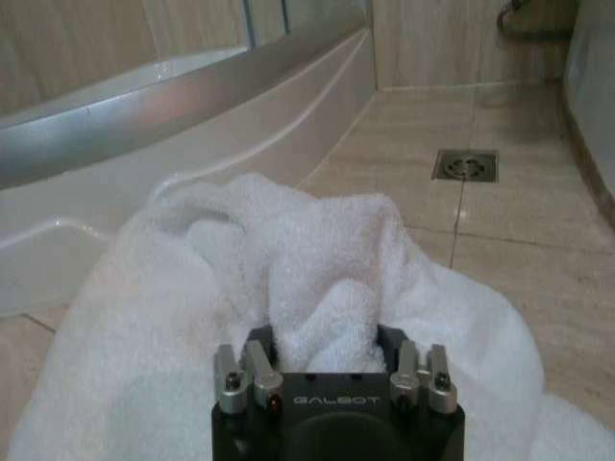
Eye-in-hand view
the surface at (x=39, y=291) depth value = 16.4 inches.
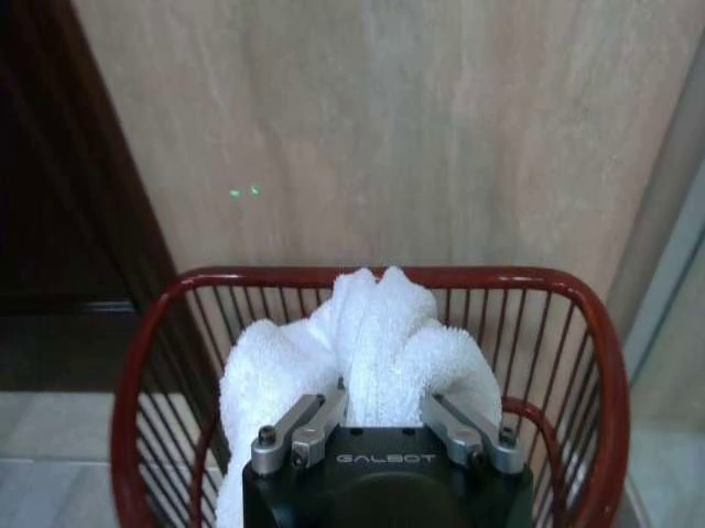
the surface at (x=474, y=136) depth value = 11.8 inches.
